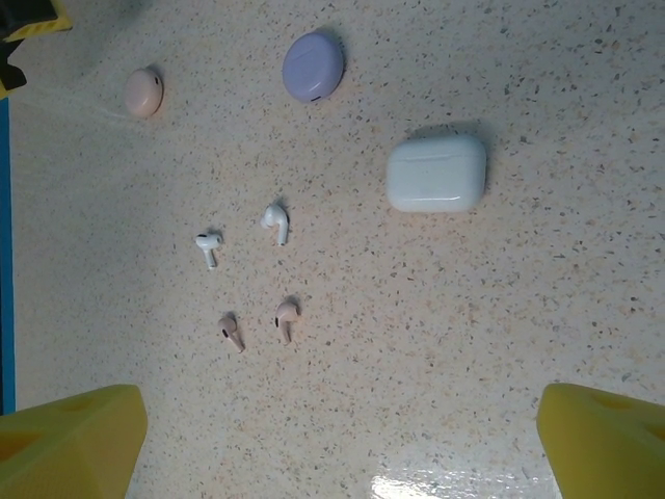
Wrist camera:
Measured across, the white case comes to 5.8cm.
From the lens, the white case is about 23.3cm away.
